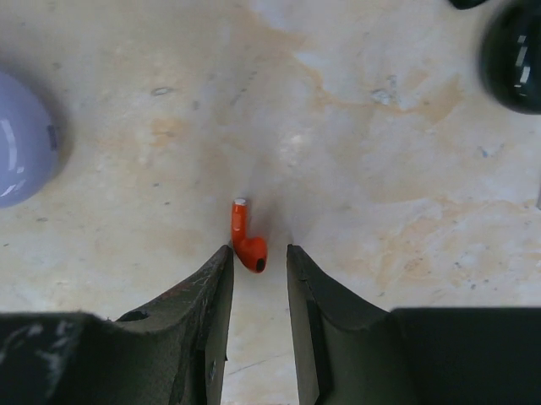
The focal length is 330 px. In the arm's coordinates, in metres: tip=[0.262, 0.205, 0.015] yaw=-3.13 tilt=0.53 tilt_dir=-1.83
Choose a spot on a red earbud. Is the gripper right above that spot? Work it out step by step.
Red earbud: at (246, 240)
Going straight down, the gripper lands at: (262, 250)
Offset right in the image ~ -0.007 m
Offset up in the image ~ 0.004 m
Image right, in the arm's axes = (cos(yaw), sin(yaw)) = (cos(-3.13), sin(-3.13)) = (-1.000, -0.012)
Image up, in the arm's axes = (-sin(yaw), cos(yaw)) = (0.012, -1.000)
Move = offset right * image right + offset up * image up = -0.007 * (-1.000, -0.012) + 0.004 * (0.012, -1.000) = (0.007, -0.004) m
New position = tip + move = (0.262, 0.205) + (0.007, -0.004) = (0.269, 0.201) m
Distance to move = sqrt(0.007**2 + (-0.004)**2) = 0.008 m
Lined up (within 0.02 m)? 0.008 < 0.02, so yes
